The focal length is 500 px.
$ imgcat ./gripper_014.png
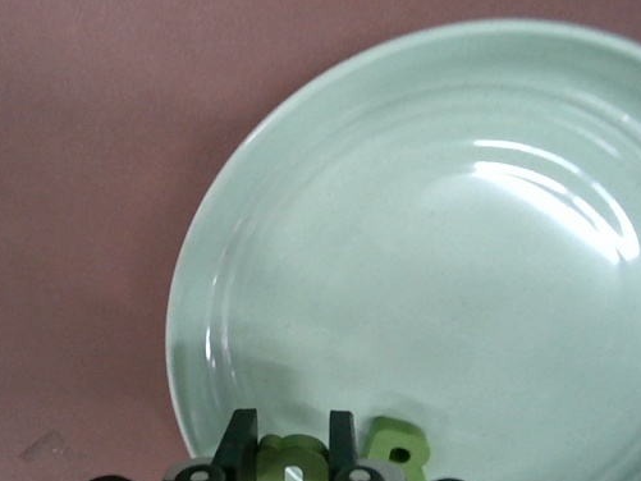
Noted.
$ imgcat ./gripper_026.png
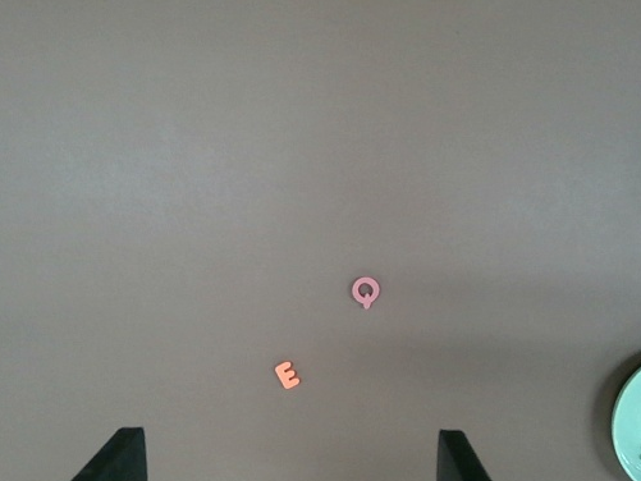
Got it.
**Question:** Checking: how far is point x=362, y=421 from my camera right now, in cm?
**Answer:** 62.1

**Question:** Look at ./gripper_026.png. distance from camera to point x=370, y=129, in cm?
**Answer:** 60.8

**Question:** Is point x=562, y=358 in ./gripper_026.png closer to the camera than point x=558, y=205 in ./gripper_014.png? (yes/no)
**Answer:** no

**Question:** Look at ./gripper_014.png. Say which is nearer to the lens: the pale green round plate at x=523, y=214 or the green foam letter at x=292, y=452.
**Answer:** green foam letter

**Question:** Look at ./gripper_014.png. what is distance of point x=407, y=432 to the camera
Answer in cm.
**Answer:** 17.5

